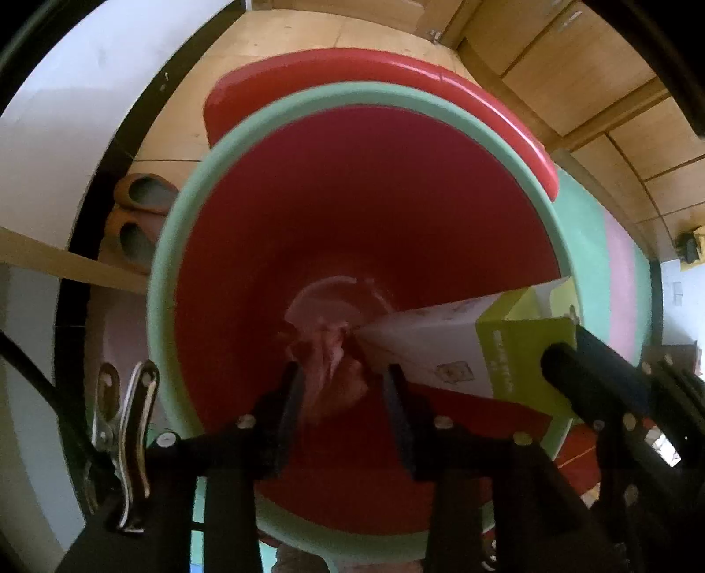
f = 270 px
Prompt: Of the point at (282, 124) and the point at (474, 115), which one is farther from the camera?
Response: the point at (474, 115)

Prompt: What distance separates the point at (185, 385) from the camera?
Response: 9.2 cm

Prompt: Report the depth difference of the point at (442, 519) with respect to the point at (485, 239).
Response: -14.6 cm

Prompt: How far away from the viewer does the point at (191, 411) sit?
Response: 8.8 cm

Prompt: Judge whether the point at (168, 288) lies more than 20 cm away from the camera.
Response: no

